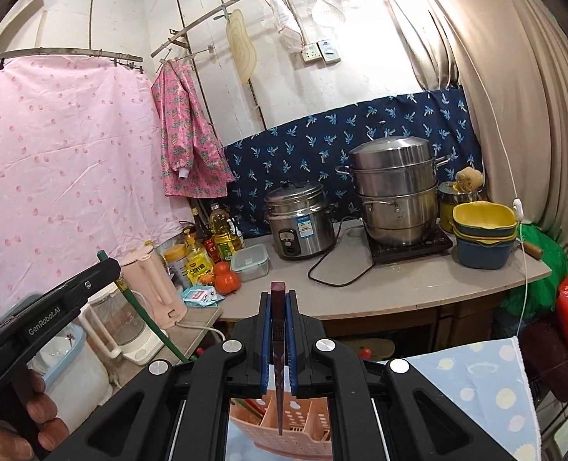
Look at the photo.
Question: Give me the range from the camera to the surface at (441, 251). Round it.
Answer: 0.67 metres

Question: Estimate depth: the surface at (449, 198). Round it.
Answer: 0.71 metres

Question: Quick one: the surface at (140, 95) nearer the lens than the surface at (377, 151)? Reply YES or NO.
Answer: NO

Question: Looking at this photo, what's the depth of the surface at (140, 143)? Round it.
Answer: 0.92 metres

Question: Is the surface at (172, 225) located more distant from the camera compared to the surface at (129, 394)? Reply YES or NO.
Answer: YES

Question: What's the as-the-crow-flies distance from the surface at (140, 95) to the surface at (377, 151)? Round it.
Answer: 1.11 metres

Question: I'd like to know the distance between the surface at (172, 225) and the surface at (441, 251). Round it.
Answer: 1.14 metres

